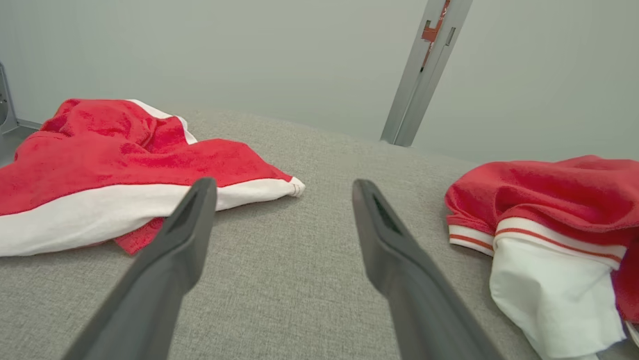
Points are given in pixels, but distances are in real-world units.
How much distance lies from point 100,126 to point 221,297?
0.205m

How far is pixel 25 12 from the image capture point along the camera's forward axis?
2.193 ft

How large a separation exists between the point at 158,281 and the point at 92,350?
1.7 centimetres

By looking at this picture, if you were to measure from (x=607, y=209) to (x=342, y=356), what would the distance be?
20.3 cm

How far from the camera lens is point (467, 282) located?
27.4 cm

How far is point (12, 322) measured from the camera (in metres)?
0.168

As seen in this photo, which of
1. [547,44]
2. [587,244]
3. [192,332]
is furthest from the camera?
[547,44]

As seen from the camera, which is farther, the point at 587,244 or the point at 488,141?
the point at 488,141

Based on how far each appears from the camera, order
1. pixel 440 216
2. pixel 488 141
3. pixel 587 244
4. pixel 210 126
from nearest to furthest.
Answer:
pixel 587 244
pixel 440 216
pixel 210 126
pixel 488 141

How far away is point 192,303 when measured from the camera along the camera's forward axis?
205 mm

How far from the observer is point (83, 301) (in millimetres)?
188

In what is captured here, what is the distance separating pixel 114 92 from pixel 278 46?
1.407 feet

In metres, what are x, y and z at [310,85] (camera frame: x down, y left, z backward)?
(-0.207, 0.021, -0.740)

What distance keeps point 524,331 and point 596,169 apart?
0.139 meters

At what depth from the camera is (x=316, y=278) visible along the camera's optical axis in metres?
0.242

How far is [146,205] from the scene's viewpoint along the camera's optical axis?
0.218 meters

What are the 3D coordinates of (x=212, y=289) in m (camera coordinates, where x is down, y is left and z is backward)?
(0.072, 0.069, -0.215)

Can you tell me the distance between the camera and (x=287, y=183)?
293 millimetres

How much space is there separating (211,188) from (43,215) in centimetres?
18.2

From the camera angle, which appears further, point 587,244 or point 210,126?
point 210,126

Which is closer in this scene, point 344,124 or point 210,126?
point 210,126

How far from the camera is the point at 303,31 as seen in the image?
0.683 metres

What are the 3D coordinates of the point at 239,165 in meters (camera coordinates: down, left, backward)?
(-0.013, 0.068, -0.282)
